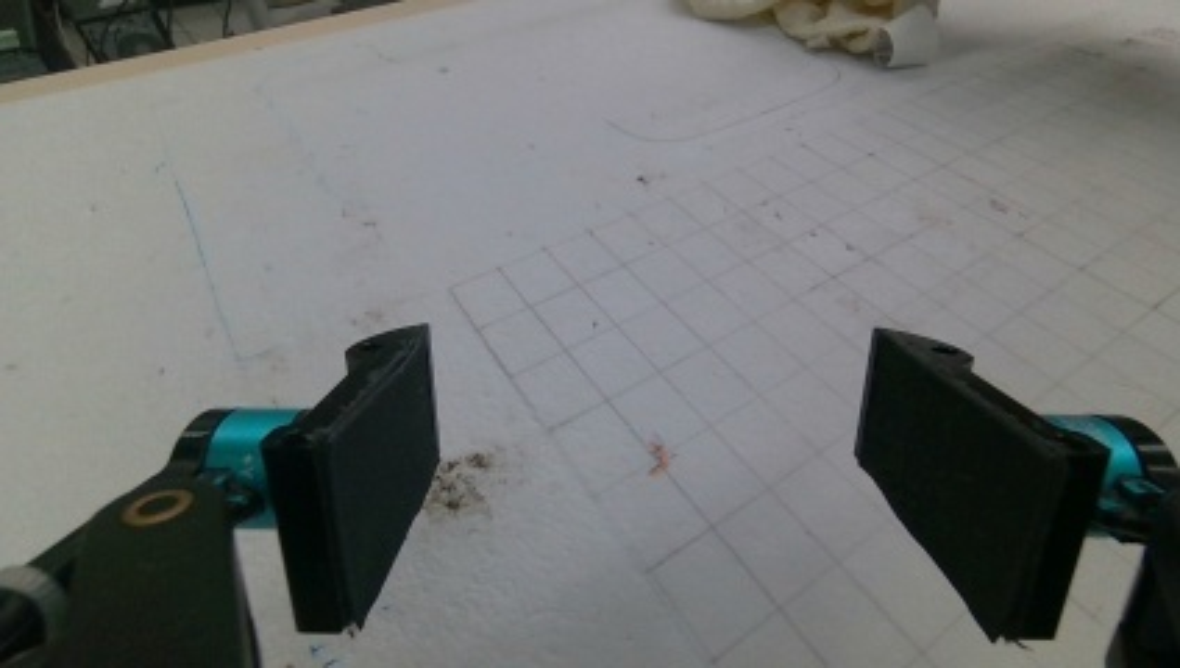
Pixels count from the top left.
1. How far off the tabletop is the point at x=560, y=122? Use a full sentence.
Relative to the tabletop, the height of the point at x=560, y=122 is 0.000 metres.
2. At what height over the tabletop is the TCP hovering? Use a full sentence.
The fingertips are 0.058 metres off the tabletop.
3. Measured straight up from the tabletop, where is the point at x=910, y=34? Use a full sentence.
Relative to the tabletop, the height of the point at x=910, y=34 is 0.019 metres.
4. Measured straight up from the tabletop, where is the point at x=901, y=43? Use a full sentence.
Relative to the tabletop, the height of the point at x=901, y=43 is 0.016 metres.
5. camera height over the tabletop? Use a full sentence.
The lens's height over the tabletop is 0.146 metres.
